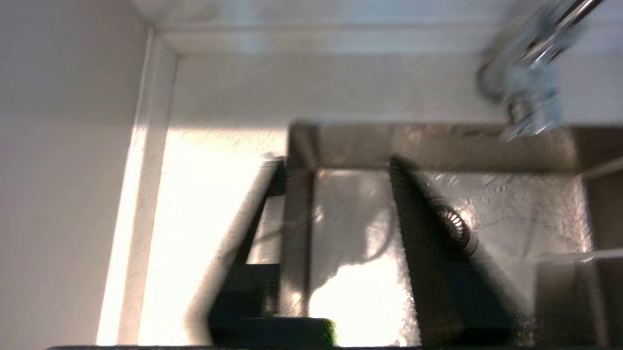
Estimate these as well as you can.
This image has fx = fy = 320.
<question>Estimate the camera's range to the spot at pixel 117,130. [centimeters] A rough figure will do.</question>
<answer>About 36 cm from the camera.</answer>
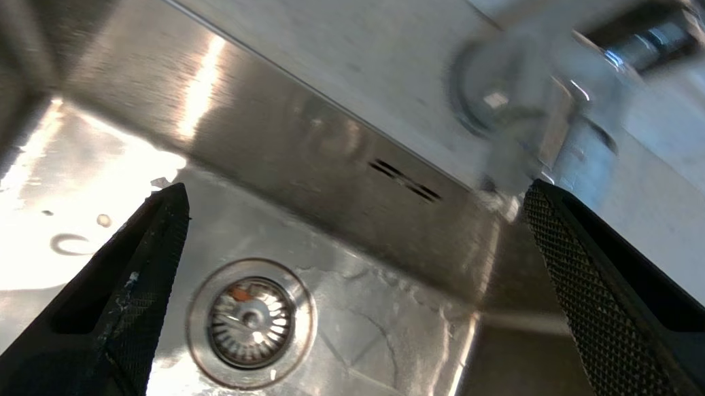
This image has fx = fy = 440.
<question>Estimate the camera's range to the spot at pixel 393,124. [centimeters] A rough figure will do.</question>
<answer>About 23 cm from the camera.</answer>
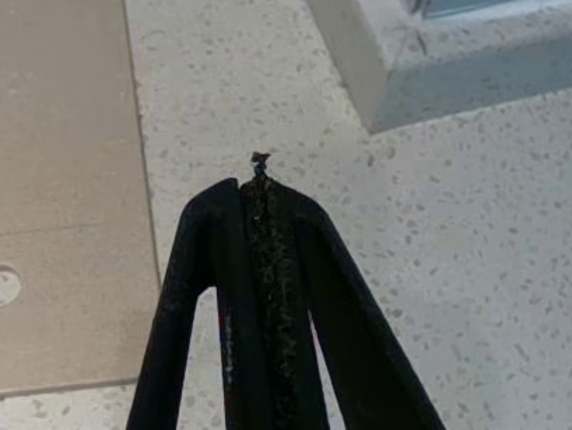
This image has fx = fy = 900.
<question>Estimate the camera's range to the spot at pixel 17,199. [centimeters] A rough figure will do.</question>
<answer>About 32 cm from the camera.</answer>
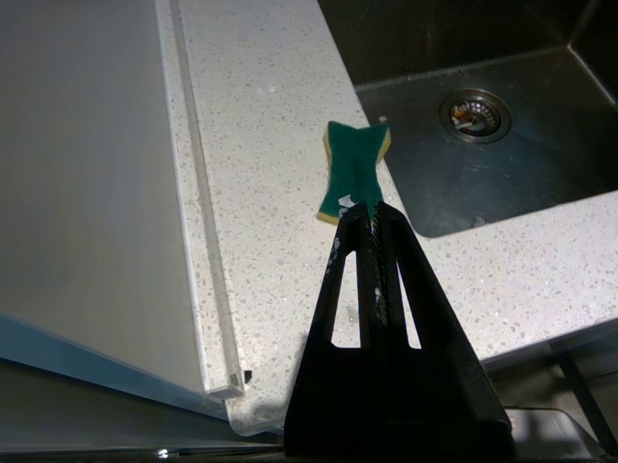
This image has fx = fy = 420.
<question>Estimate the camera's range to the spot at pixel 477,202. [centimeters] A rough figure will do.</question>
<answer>About 58 cm from the camera.</answer>
